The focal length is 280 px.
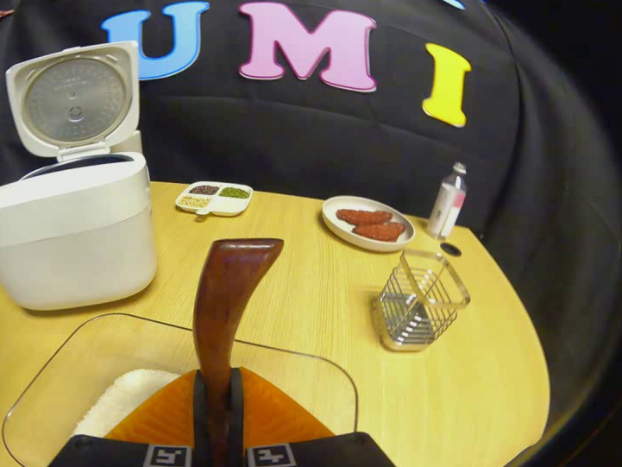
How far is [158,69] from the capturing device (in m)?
0.54

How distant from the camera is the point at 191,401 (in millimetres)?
86

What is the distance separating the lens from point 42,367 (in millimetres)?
149

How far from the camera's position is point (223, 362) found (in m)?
0.10

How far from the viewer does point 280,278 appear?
0.38 m

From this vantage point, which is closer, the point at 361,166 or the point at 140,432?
the point at 140,432

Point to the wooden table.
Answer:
(467, 400)

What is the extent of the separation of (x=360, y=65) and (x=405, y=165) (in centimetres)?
33.2

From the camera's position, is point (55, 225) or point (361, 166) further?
point (361, 166)

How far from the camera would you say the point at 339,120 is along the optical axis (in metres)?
0.68

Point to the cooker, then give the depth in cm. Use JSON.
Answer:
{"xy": [65, 232], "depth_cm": 18.1}

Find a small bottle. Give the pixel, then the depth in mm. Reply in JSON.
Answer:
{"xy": [445, 189], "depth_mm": 554}

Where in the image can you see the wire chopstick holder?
(418, 299)

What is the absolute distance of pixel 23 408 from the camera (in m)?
0.10

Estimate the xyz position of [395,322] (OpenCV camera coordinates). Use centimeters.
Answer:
(10.6, 11.1, 30.2)

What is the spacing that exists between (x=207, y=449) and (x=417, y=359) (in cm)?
29.9

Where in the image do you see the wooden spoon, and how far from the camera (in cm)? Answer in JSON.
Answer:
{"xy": [224, 305], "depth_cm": 9.2}

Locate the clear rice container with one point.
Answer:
[70,348]

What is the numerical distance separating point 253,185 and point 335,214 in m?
0.29

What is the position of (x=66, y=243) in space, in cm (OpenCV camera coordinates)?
(-22.6, 0.8, 18.7)

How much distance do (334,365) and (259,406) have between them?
19.6 cm

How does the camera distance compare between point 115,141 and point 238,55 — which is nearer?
point 115,141

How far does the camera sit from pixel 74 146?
12.70 inches
